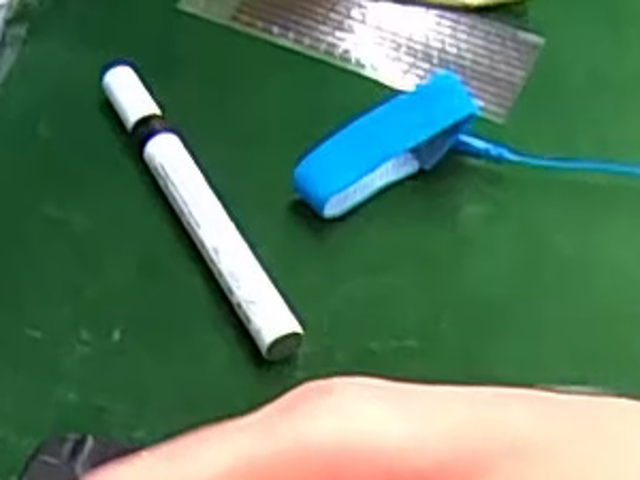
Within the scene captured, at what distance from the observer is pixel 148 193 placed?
16.91 inches

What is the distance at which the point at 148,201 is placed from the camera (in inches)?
16.88

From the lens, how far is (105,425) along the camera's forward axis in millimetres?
373

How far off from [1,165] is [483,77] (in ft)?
0.663

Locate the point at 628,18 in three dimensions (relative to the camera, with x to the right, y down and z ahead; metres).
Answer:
(0.140, -0.101, 0.542)

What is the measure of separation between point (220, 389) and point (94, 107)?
0.433 feet

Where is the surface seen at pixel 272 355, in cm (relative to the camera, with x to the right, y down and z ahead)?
(-1.6, 3.7, 38.5)

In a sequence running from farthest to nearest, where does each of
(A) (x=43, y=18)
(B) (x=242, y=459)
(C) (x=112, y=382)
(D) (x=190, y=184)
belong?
(A) (x=43, y=18) > (D) (x=190, y=184) > (C) (x=112, y=382) > (B) (x=242, y=459)

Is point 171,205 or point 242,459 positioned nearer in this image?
point 242,459

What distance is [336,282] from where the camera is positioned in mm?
416

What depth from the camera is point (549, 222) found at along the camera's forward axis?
0.446 meters

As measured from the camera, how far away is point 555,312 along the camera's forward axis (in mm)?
421

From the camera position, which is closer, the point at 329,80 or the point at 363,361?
the point at 363,361

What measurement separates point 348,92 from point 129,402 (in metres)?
0.176

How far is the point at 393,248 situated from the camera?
43.1cm

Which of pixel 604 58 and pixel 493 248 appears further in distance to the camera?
pixel 604 58

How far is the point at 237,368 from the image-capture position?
0.391m

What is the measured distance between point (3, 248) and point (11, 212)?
0.053 feet

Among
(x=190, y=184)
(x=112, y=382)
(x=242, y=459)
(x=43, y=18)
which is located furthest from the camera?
(x=43, y=18)

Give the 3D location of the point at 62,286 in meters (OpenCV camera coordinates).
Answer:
(-0.086, 0.016, 0.400)

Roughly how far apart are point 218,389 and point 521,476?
0.623 feet

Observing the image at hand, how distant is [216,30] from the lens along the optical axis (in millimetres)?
501

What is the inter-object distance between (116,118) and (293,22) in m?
0.101
